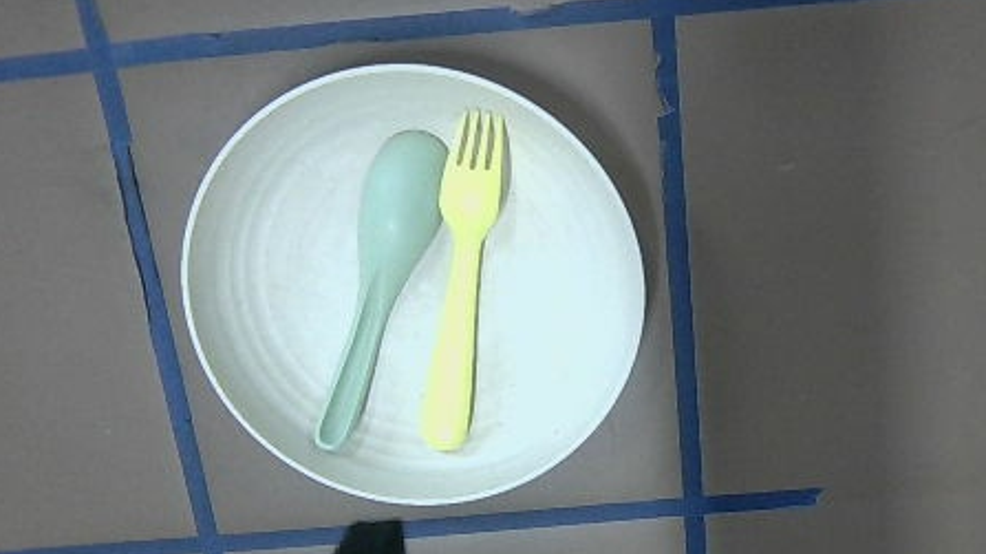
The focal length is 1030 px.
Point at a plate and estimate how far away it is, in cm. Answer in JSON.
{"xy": [272, 230], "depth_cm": 45.8}
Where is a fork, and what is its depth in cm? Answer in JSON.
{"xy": [473, 184], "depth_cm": 43.8}
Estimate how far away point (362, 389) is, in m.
0.474
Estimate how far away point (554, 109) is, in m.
0.448
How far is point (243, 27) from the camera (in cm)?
43.4
